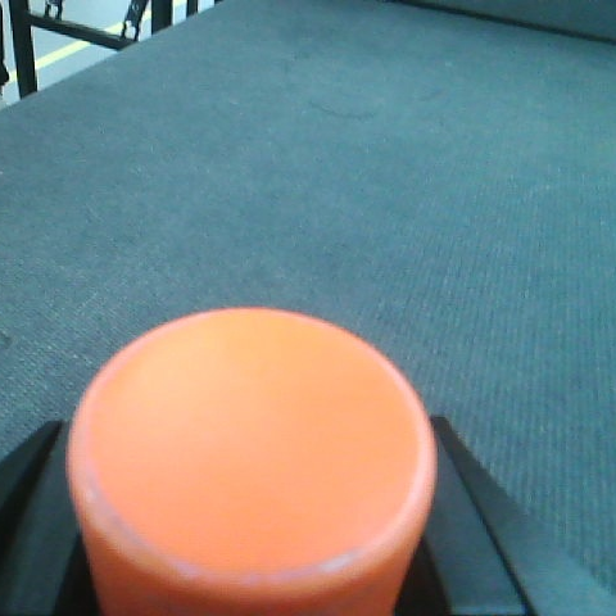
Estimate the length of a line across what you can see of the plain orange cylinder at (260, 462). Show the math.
Physical span ~ 4.2 cm
Edges: (68, 462), (434, 462)
Span in the image = 434 - 68 = 366 px
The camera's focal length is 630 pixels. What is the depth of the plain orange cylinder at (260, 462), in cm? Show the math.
Depth = focal length * physical span / span in the image = 630 * 4.2 / 366 = 7.2 cm
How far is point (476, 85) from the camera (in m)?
0.494
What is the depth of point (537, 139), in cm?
41.5
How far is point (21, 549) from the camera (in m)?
0.081
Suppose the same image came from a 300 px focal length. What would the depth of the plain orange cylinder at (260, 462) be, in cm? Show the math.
Depth = focal length * physical span / span in the image = 300 * 4.2 / 366 = 3.4 cm
